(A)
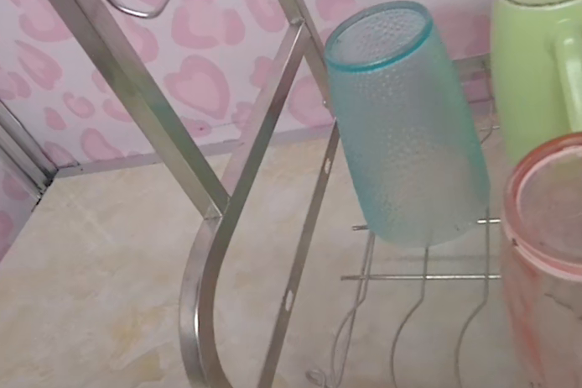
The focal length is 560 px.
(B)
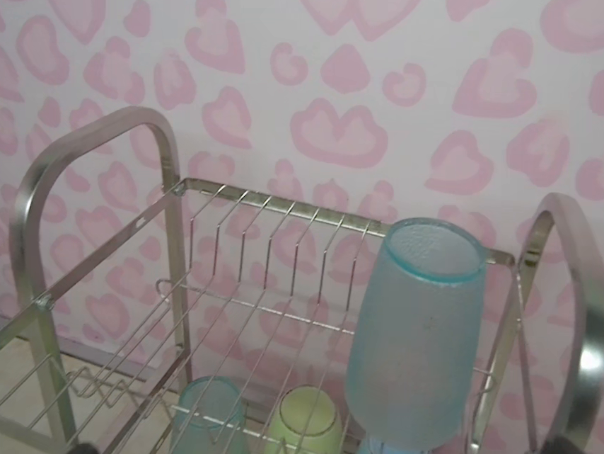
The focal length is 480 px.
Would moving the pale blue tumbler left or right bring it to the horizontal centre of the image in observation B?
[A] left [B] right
[A] left

